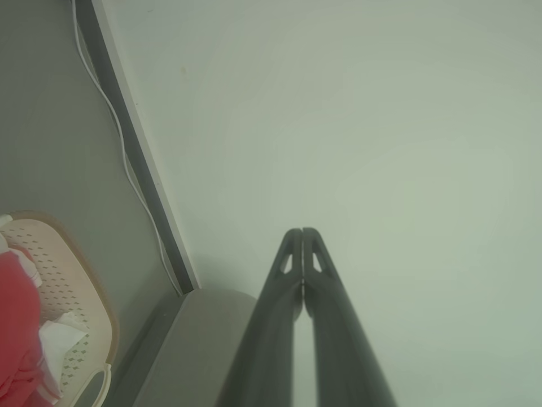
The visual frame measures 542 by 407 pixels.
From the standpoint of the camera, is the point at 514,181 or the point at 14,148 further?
the point at 514,181

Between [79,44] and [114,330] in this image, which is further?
[79,44]

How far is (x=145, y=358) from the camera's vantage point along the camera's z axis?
2.213ft

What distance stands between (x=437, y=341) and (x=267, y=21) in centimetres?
116.5

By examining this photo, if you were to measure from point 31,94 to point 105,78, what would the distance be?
0.194m

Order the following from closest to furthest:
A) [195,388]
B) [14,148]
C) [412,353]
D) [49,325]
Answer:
[49,325] < [14,148] < [195,388] < [412,353]

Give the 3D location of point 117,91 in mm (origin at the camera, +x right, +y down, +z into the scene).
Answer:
(-367, -270, 718)

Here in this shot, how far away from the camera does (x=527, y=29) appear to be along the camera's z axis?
0.507 m

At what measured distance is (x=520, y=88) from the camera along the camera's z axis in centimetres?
55.8

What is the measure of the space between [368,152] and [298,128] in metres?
0.189

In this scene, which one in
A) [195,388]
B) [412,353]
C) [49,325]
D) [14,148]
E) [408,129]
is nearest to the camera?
[49,325]

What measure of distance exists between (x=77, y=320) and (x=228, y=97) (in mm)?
541

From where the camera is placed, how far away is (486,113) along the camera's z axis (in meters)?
0.595

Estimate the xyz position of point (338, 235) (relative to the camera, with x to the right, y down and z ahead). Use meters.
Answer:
(0.206, 0.096, 0.811)

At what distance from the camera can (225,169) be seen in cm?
77.5

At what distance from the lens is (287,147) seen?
0.715 m

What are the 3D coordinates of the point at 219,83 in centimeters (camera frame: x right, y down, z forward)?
(-11.7, -27.9, 67.3)

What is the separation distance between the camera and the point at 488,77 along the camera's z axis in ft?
1.846

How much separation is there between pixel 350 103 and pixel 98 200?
2.064ft

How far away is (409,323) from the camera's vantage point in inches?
36.47

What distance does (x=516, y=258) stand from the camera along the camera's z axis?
0.731m

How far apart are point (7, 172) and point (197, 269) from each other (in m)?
0.587

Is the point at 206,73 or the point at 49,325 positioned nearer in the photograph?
the point at 49,325
